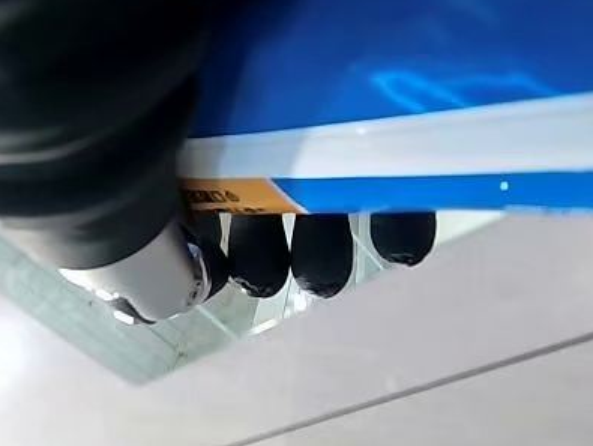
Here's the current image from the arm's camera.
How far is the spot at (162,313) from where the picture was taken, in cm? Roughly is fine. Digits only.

13

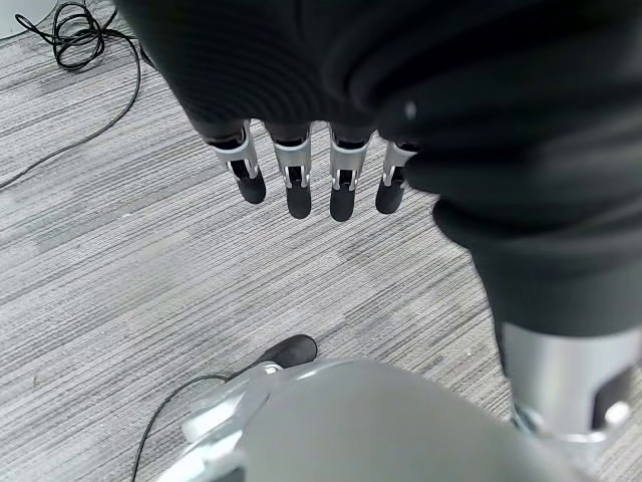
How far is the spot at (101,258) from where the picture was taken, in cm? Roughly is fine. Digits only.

59

